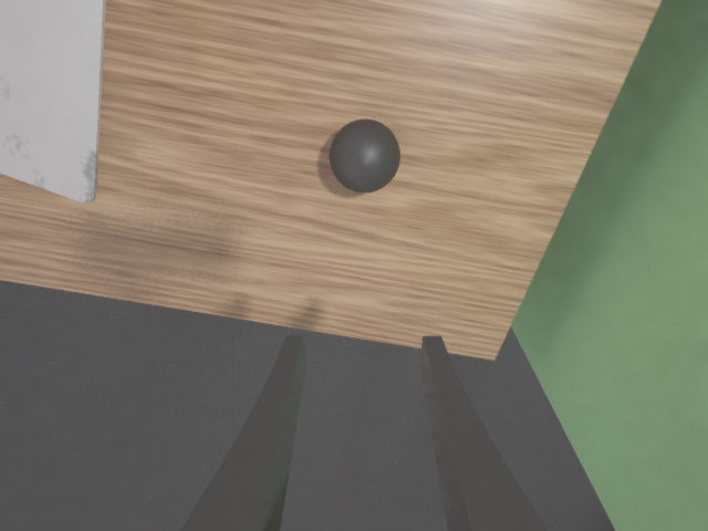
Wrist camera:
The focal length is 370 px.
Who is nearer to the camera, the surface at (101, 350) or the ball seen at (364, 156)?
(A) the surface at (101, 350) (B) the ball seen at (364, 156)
(B)
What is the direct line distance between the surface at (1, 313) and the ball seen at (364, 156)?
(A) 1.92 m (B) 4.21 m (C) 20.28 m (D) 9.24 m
(A)
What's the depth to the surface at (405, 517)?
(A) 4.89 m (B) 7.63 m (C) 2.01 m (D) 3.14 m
(C)
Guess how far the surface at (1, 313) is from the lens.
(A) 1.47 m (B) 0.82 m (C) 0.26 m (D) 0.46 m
(A)
